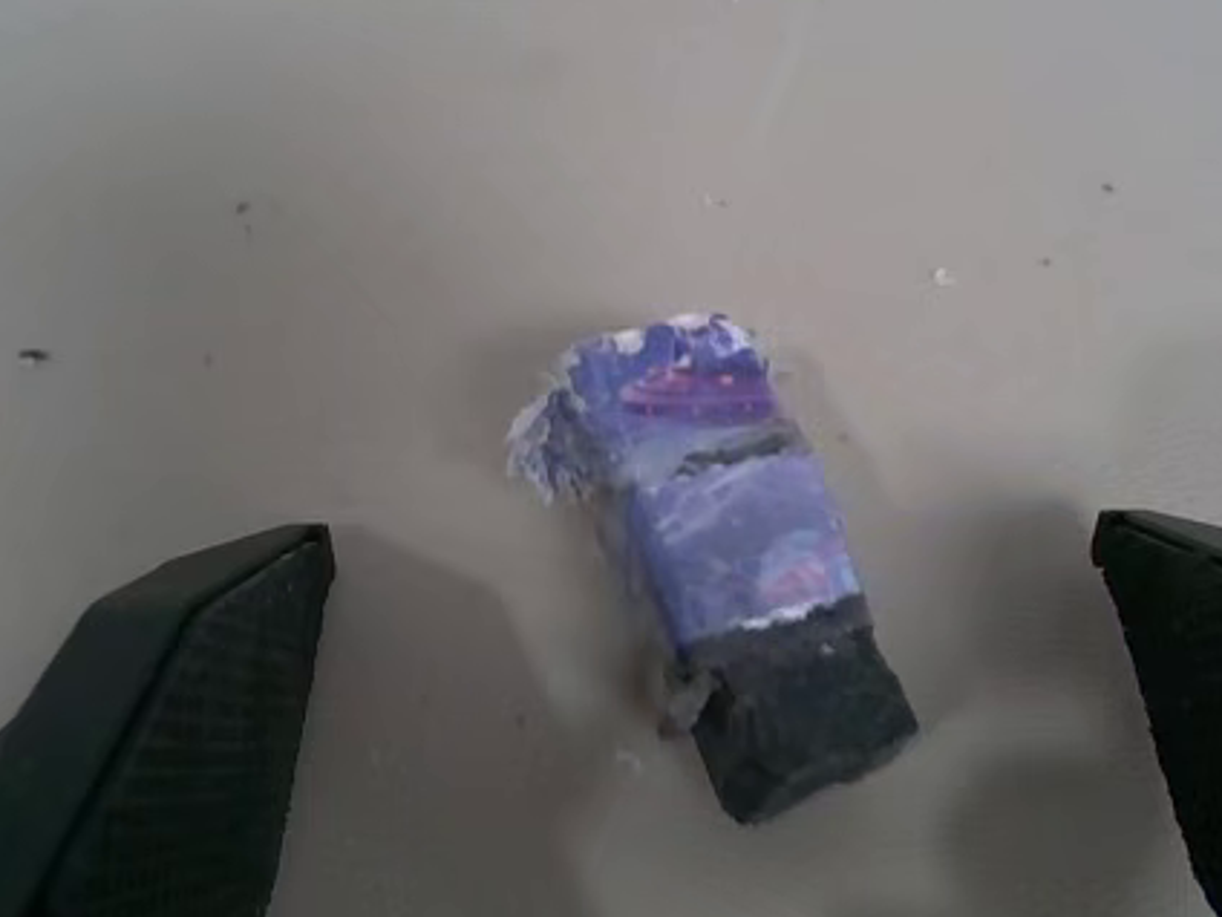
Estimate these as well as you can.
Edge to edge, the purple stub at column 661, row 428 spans 1.9 centimeters.
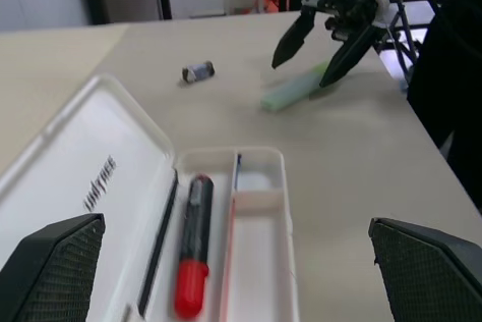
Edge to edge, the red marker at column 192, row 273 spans 1.6 centimeters.
